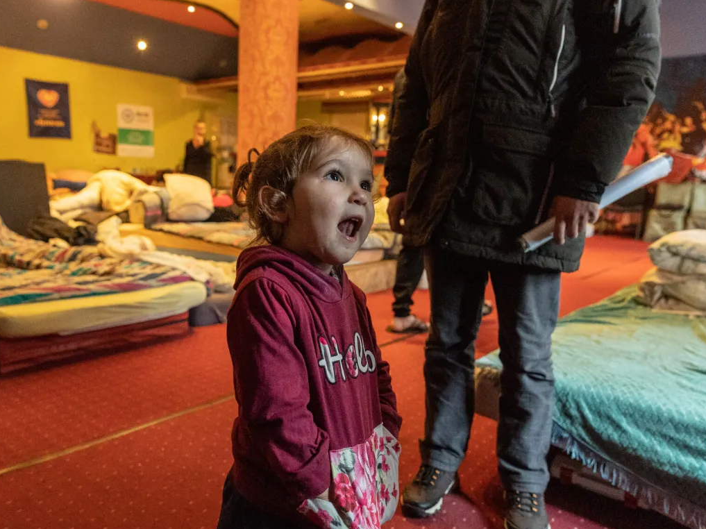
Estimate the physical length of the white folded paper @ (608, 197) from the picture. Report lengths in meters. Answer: 0.37
